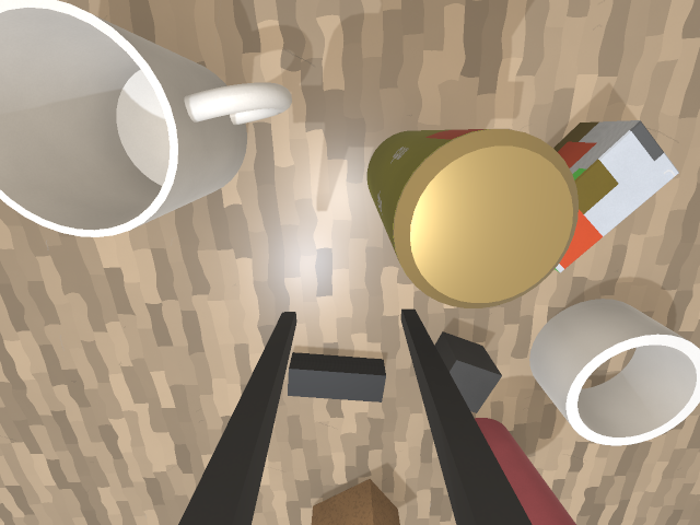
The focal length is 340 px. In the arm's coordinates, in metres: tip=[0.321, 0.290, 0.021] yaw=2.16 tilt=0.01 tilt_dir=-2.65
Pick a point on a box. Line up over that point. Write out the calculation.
Box: at (610, 176)
Going straight down, the gripper lands at: (347, 255)
Offset right in the picture ≈ 0.136 m
Offset up in the picture ≈ 0.057 m
Picture right, in the arm's axes = (cos(yaw), sin(yaw)) = (cos(2.16), sin(2.16)) = (-0.556, 0.831)
Picture up, in the arm's axes = (-sin(yaw), cos(yaw)) = (-0.831, -0.556)
Move = offset right · picture right + offset up · picture up = 0.136 · (-0.556, 0.831) + 0.057 · (-0.831, -0.556) = (-0.123, 0.081) m
New position = tip + move = (0.321, 0.290) + (-0.123, 0.081) = (0.198, 0.371) m
Length of the move = √((-0.123)² + 0.081²) = 0.147 m
Lined up before the move (within 0.02 m)? 0.147 ≥ 0.02, so no
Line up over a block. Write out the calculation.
Block: at (336, 377)
Going straight down, the gripper lands at: (347, 255)
Offset right in the picture ≈ -0.010 m
Offset up in the picture ≈ -0.088 m
Picture right, in the arm's axes = (cos(yaw), sin(yaw)) = (cos(2.16), sin(2.16)) = (-0.556, 0.831)
Picture up, in the arm's axes = (-sin(yaw), cos(yaw)) = (-0.831, -0.556)
Move = offset right · picture right + offset up · picture up = -0.010 · (-0.556, 0.831) + (-0.088) · (-0.831, -0.556) = (0.079, 0.041) m
New position = tip + move = (0.321, 0.290) + (0.079, 0.041) = (0.400, 0.331) m
Length of the move = √(0.079² + 0.041²) = 0.089 m
Lined up before the move (within 0.02 m)? 0.089 ≥ 0.02, so no
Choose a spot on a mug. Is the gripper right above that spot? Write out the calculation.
Mug: at (112, 121)
Going straight down, the gripper lands at: (347, 255)
Offset right in the picture ≈ -0.135 m
Offset up in the picture ≈ 0.088 m
Picture right, in the arm's axes = (cos(yaw), sin(yaw)) = (cos(2.16), sin(2.16)) = (-0.556, 0.831)
Picture up, in the arm's axes = (-sin(yaw), cos(yaw)) = (-0.831, -0.556)
Move = offset right · picture right + offset up · picture up = -0.135 · (-0.556, 0.831) + 0.088 · (-0.831, -0.556) = (0.002, -0.161) m
New position = tip + move = (0.321, 0.290) + (0.002, -0.161) = (0.323, 0.129) m
Length of the move = √(0.002² + (-0.161)²) = 0.161 m
Lined up (within 0.02 m)? 0.161 ≥ 0.02, so no
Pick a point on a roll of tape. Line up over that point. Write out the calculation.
Roll of tape: at (633, 391)
Going straight down, the gripper lands at: (347, 255)
Offset right in the picture ≈ 0.217 m
Offset up in the picture ≈ -0.108 m
Picture right, in the arm's axes = (cos(yaw), sin(yaw)) = (cos(2.16), sin(2.16)) = (-0.556, 0.831)
Picture up, in the arm's axes = (-sin(yaw), cos(yaw)) = (-0.831, -0.556)
Move = offset right · picture right + offset up · picture up = 0.217 · (-0.556, 0.831) + (-0.108) · (-0.831, -0.556) = (-0.031, 0.240) m
New position = tip + move = (0.321, 0.290) + (-0.031, 0.240) = (0.290, 0.530) m
Length of the move = √((-0.031)² + 0.240²) = 0.242 m
Lined up before the move (within 0.02 m)? 0.242 ≥ 0.02, so no
